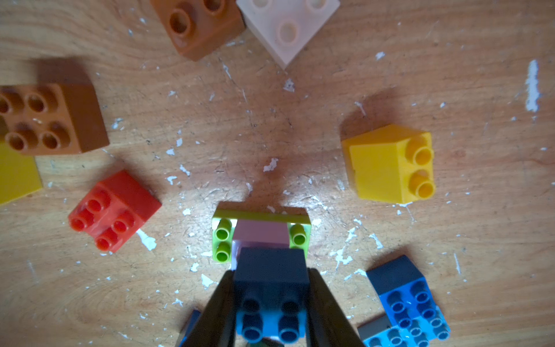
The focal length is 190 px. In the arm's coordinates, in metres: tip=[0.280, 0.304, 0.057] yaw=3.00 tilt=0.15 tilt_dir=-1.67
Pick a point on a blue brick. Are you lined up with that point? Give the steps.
Blue brick: pixel (271, 318)
Spot straight below the gripper: (272, 279)
Offset right in the image ~ 0.000 m
Offset up in the image ~ 0.002 m
Image right, in the arm's axes = (cos(yaw), sin(yaw)) = (cos(3.00), sin(3.00)) = (-0.990, 0.141)
Image up, in the arm's axes = (-sin(yaw), cos(yaw)) = (-0.141, -0.990)
Move = offset right * image right + offset up * image up = 0.000 * (-0.990, 0.141) + 0.002 * (-0.141, -0.990) = (0.000, -0.002) m
Goal = tip + move = (0.280, 0.304) + (0.000, -0.002) = (0.280, 0.302) m
Distance to move = sqrt(0.000**2 + (-0.002)**2) = 0.002 m
Lined up (within 0.02 m)? 0.002 < 0.02, so yes
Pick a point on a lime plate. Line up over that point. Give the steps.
Lime plate: pixel (222, 241)
Spot straight below the gripper: (272, 279)
Offset right in the image ~ -0.033 m
Offset up in the image ~ -0.003 m
Image right, in the arm's axes = (cos(yaw), sin(yaw)) = (cos(3.00), sin(3.00)) = (-0.990, 0.141)
Image up, in the arm's axes = (-sin(yaw), cos(yaw)) = (-0.141, -0.990)
Move = offset right * image right + offset up * image up = -0.033 * (-0.990, 0.141) + (-0.003) * (-0.141, -0.990) = (0.033, -0.002) m
Goal = tip + move = (0.280, 0.304) + (0.033, -0.002) = (0.313, 0.302) m
Distance to move = sqrt(0.033**2 + (-0.002)**2) = 0.033 m
Lined up already (within 0.02 m)? 0.033 >= 0.02, so no
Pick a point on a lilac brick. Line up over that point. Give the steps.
Lilac brick: pixel (259, 232)
Spot straight below the gripper: (272, 279)
Offset right in the image ~ -0.008 m
Offset up in the image ~ 0.011 m
Image right, in the arm's axes = (cos(yaw), sin(yaw)) = (cos(3.00), sin(3.00)) = (-0.990, 0.141)
Image up, in the arm's axes = (-sin(yaw), cos(yaw)) = (-0.141, -0.990)
Move = offset right * image right + offset up * image up = -0.008 * (-0.990, 0.141) + 0.011 * (-0.141, -0.990) = (0.006, -0.012) m
Goal = tip + move = (0.280, 0.304) + (0.006, -0.012) = (0.286, 0.292) m
Distance to move = sqrt(0.006**2 + (-0.012)**2) = 0.013 m
Lined up already (within 0.02 m)? 0.013 < 0.02, so yes
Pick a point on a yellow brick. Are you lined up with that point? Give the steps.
Yellow brick: pixel (390, 165)
Spot straight below the gripper: (272, 279)
Offset right in the image ~ 0.058 m
Offset up in the image ~ 0.050 m
Image right, in the arm's axes = (cos(yaw), sin(yaw)) = (cos(3.00), sin(3.00)) = (-0.990, 0.141)
Image up, in the arm's axes = (-sin(yaw), cos(yaw)) = (-0.141, -0.990)
Move = offset right * image right + offset up * image up = 0.058 * (-0.990, 0.141) + 0.050 * (-0.141, -0.990) = (-0.064, -0.041) m
Goal = tip + move = (0.280, 0.304) + (-0.064, -0.041) = (0.216, 0.263) m
Distance to move = sqrt((-0.064)**2 + (-0.041)**2) = 0.076 m
Lined up (within 0.02 m)? 0.076 >= 0.02, so no
